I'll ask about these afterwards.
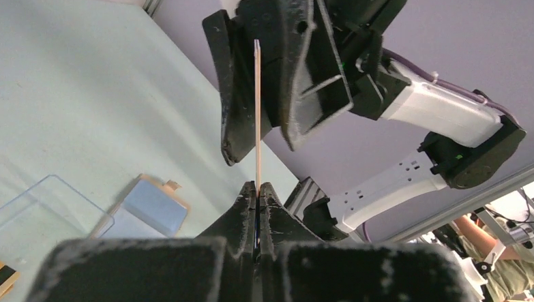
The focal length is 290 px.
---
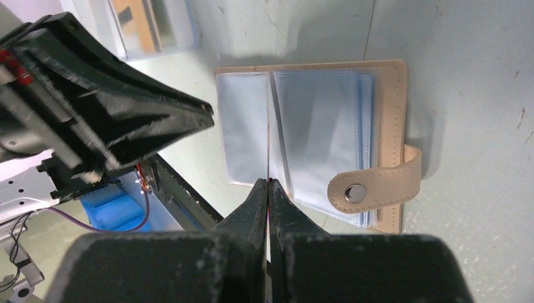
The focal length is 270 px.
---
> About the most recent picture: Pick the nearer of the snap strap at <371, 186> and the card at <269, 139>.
the snap strap
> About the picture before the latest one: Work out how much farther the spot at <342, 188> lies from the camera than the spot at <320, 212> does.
33.3 cm
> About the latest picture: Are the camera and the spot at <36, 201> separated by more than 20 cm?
yes
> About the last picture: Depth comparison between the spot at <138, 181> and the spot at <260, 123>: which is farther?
the spot at <138, 181>
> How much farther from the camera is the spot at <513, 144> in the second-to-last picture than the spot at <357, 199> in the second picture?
29.1 cm
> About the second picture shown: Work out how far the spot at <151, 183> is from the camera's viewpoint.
52.0 cm
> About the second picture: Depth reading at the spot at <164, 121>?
21.3 cm
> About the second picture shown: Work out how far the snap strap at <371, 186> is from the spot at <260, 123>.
10.3 cm
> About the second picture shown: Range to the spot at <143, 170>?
51.4 cm
